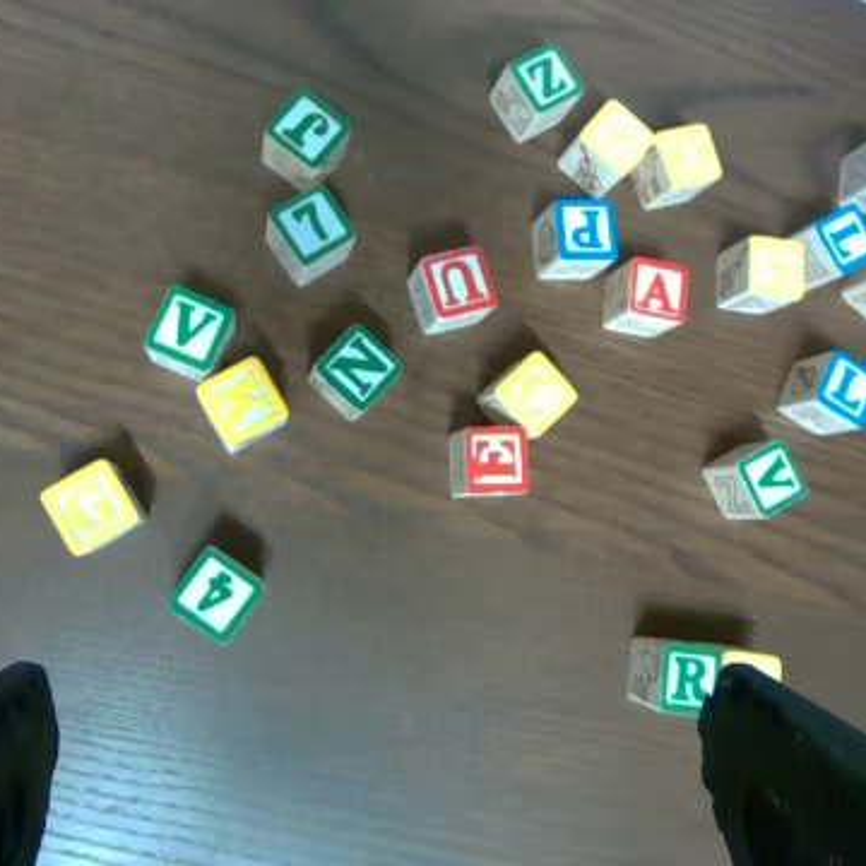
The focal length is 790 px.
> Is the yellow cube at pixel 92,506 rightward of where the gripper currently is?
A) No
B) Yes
A
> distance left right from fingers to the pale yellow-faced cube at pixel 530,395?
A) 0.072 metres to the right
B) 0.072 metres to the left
A
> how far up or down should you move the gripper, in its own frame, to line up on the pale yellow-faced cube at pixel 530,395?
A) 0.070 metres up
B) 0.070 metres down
B
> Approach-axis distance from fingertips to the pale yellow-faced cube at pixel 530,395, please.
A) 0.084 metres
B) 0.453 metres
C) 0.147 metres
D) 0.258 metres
D
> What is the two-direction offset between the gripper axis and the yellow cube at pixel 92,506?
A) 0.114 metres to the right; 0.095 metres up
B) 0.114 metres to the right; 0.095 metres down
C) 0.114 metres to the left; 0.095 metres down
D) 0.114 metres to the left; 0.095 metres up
C
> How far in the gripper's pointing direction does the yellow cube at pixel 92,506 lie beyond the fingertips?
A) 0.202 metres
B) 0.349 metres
A
